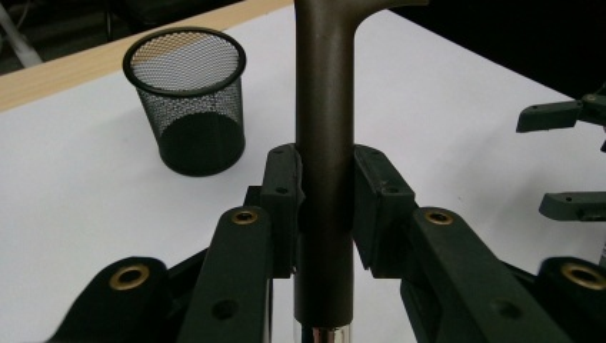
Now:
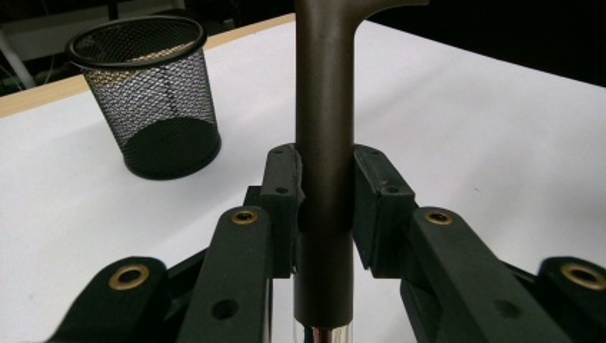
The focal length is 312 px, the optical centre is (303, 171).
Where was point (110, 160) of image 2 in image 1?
[146, 154]
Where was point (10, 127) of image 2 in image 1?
[46, 113]
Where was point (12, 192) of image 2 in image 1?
[65, 182]
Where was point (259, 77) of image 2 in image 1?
[274, 69]
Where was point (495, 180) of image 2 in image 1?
[476, 190]
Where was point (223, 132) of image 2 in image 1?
[247, 131]
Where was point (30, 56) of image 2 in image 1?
out of view
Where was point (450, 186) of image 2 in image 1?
[439, 194]
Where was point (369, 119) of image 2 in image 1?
[375, 122]
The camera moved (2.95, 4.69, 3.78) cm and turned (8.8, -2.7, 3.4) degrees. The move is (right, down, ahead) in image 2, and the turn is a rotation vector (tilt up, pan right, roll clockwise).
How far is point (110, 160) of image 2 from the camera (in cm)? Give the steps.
In image 1: (146, 154)
Lens distortion: small
With the camera's turn undone = (146, 154) rotated by (-8.8, 2.7, -3.4) degrees = (164, 211)
Shift in x = 164 - 110 = 54 px
Pixels from centre = 164 - 303 = -139 px
Depth = (focal length · move right - pixels from centre · move ahead) / shift = (312 · 2.95 - (-139) · 3.78) / 54 = (920.4 - (-525.42)) / 54 = 1445.82 / 54 = 26.8 cm
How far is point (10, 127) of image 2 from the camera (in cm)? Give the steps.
In image 1: (46, 113)
Lens distortion: small
With the camera's turn undone = (46, 113) rotated by (-8.8, 2.7, -3.4) degrees = (71, 177)
Shift in x = 71 - 10 = 61 px
Pixels from centre = 71 - 303 = -232 px
Depth = (focal length · move right - pixels from centre · move ahead) / shift = (312 · 2.95 - (-232) · 3.78) / 61 = (920.4 - (-876.96)) / 61 = 1797.36 / 61 = 29.5 cm
